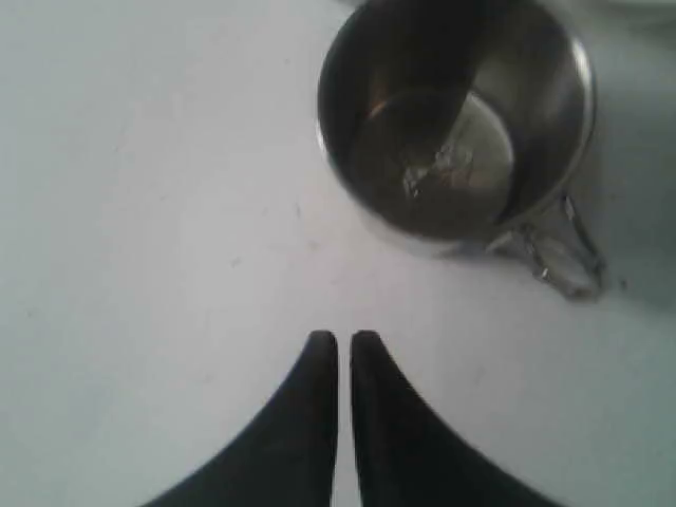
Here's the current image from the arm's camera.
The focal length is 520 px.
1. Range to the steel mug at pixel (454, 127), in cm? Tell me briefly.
Roughly 23.8 cm from the viewpoint.
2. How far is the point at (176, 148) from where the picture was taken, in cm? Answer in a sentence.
It's 24.8 cm away.
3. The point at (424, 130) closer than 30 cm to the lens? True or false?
true
